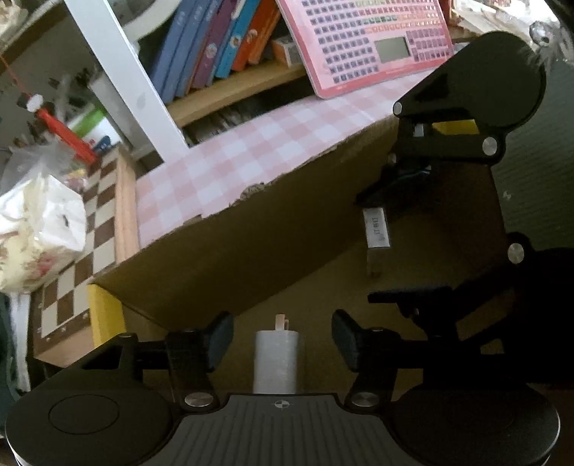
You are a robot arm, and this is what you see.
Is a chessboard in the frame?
yes
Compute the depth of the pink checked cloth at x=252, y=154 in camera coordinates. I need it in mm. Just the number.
335
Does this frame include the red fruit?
no
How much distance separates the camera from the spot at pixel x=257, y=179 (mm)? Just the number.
308
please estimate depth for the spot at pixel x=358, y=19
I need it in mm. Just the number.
329
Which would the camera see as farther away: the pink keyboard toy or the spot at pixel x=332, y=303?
pink keyboard toy
